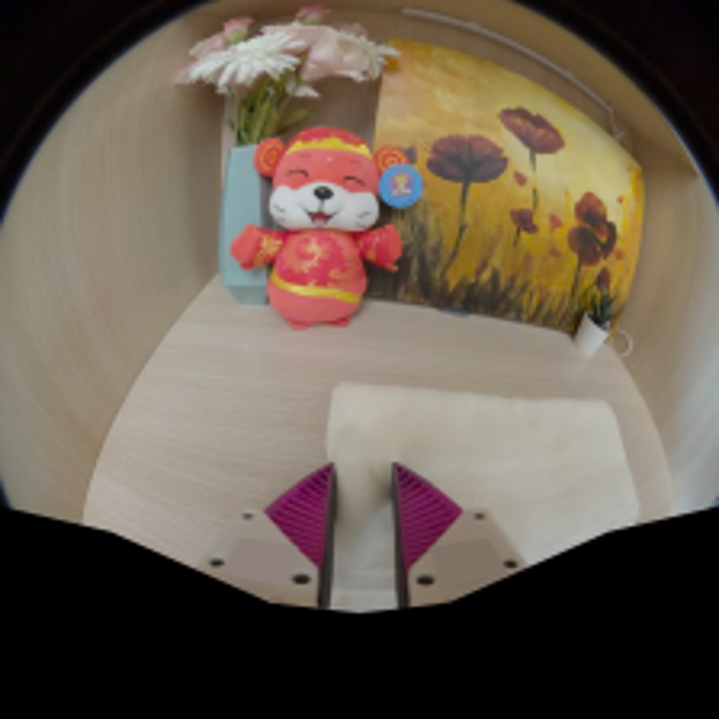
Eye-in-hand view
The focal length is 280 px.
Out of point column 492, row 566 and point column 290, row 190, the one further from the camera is point column 290, row 190.
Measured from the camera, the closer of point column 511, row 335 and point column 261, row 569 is point column 261, row 569.
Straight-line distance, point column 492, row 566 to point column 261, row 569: 0.074 m.
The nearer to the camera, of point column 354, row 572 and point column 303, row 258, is point column 354, row 572.
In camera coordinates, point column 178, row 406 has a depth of 0.221 m.
